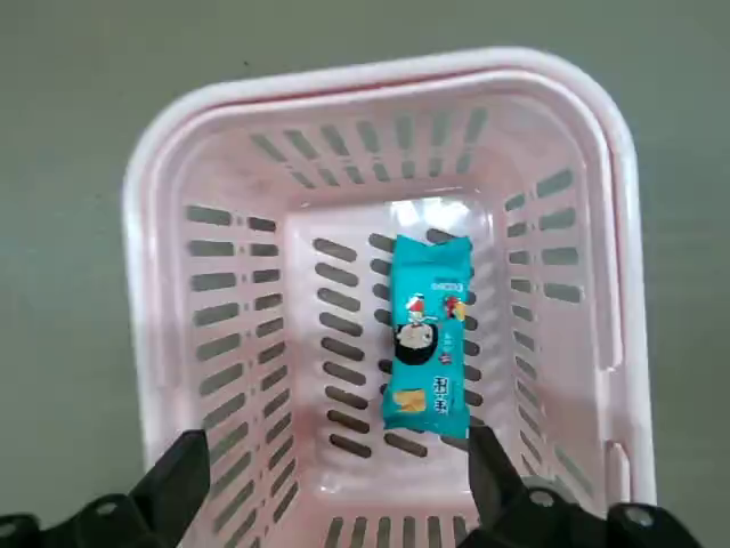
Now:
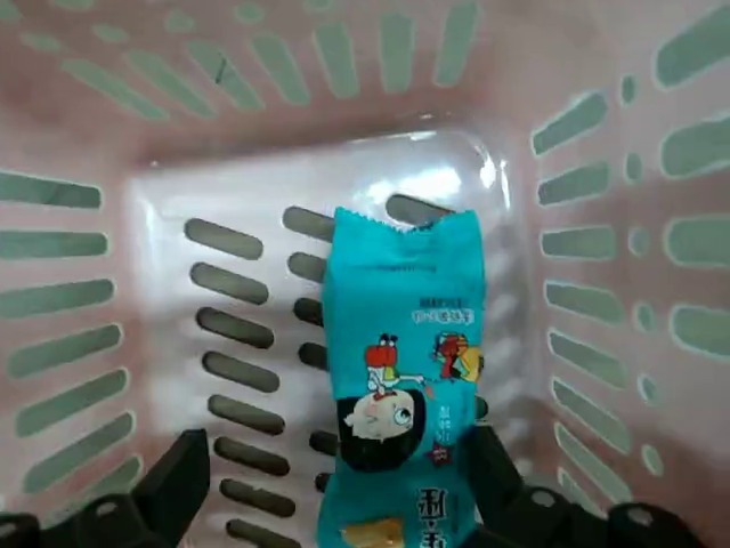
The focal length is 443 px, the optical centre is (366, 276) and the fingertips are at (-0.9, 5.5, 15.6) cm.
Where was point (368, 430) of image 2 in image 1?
[408, 342]
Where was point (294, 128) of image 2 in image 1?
[378, 192]
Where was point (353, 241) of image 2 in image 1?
[409, 253]
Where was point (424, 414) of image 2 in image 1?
[437, 337]
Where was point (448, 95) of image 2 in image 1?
[462, 179]
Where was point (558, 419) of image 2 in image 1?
[515, 350]
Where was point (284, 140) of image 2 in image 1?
[373, 199]
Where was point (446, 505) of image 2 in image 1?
[448, 387]
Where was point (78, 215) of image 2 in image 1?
[265, 235]
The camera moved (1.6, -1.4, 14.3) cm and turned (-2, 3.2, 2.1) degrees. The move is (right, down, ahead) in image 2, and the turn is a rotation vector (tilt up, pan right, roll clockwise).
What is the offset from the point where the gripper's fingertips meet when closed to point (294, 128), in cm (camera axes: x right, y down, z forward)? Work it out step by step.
Same point in image 1: (378, 192)
Lens distortion: small
Corrected for the turn = (378, 192) rotated by (2, -3.2, -2.1) degrees = (350, 176)
Disparity in x = 350 - 294 = 56 px
Pixels from centre = 350 - 366 = -16 px
Depth = (focal length * move right - pixels from centre * move ahead) / disparity = (443 * 1.6 - (-16) * 14.3) / 56 = (708.8 - (-228.8)) / 56 = 937.6 / 56 = 16.7 cm
Right of the camera = (x - centre x) * depth / focal length = (294 - 366) * 16.7 / 443 = -2.7 cm
Down from the camera = (y - centre y) * depth / focal length = (128 - 276) * 16.7 / 443 = -5.6 cm
Offset = (right, down, depth) - fingertips = (-2.7, -5.6, 16.7) - (-0.9, 5.5, 15.6) = (-1.8, -11.1, 1.1) cm
Between the fingers? no
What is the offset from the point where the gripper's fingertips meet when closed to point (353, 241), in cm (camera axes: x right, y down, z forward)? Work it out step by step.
Same point in image 1: (409, 253)
Lens distortion: small
Corrected for the turn = (409, 253) rotated by (2, -3.2, -2.1) degrees = (383, 236)
Disparity in x = 383 - 353 = 30 px
Pixels from centre = 383 - 366 = 17 px
Depth = (focal length * move right - pixels from centre * move ahead) / disparity = (443 * 1.6 - 17 * 14.3) / 30 = (708.8 - 243.1) / 30 = 465.7 / 30 = 15.5 cm
Right of the camera = (x - centre x) * depth / focal length = (353 - 366) * 15.5 / 443 = -0.5 cm
Down from the camera = (y - centre y) * depth / focal length = (241 - 276) * 15.5 / 443 = -1.2 cm
Offset = (right, down, depth) - fingertips = (-0.5, -1.2, 15.5) - (-0.9, 5.5, 15.6) = (0.4, -6.7, -0.1) cm
Between the fingers? no
